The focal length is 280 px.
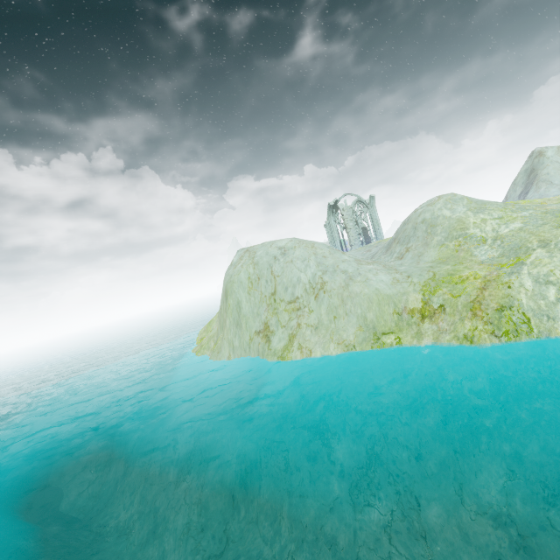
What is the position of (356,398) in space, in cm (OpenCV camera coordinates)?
(382, 591, 1395)

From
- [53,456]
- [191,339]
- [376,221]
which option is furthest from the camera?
[191,339]

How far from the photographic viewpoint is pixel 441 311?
1505 centimetres

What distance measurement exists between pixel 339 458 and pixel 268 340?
9.33 meters

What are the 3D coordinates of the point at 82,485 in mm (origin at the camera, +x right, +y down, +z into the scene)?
(-14567, 15149, 20672)

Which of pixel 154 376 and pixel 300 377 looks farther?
pixel 154 376

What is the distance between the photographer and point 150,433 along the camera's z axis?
2008 cm

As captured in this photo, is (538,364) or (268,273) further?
(268,273)

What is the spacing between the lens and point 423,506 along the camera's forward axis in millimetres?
10445

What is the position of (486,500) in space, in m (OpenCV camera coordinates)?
(7.28, 7.81, 9.90)

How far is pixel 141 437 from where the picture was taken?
799 inches

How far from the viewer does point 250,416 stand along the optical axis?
16578 millimetres

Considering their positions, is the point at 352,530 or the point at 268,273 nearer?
the point at 352,530

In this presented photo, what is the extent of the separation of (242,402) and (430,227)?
1866 cm

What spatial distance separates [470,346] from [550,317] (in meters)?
3.34

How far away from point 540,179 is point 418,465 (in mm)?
59304

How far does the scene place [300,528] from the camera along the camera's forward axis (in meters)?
11.4

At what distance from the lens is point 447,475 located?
1080cm

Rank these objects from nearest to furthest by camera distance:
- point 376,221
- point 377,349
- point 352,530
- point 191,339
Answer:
point 352,530 < point 377,349 < point 376,221 < point 191,339

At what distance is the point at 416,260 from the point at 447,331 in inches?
287

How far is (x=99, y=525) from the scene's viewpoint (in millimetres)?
17016

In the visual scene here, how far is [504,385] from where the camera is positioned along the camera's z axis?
11.6 metres

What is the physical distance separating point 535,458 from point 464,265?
10032 mm
